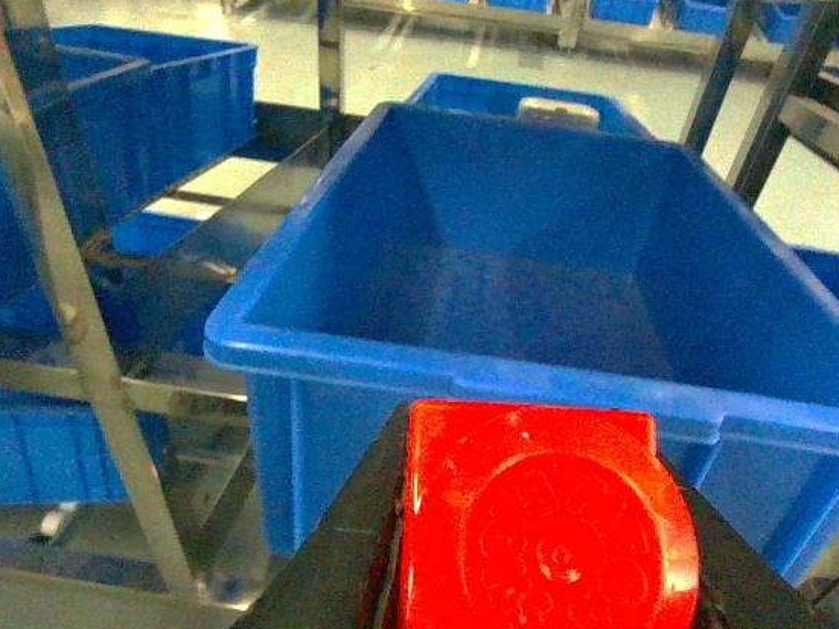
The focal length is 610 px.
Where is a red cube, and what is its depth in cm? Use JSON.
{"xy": [541, 527], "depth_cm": 6.5}
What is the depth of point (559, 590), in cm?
6.4
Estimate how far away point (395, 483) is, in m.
0.071
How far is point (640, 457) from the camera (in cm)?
7.0
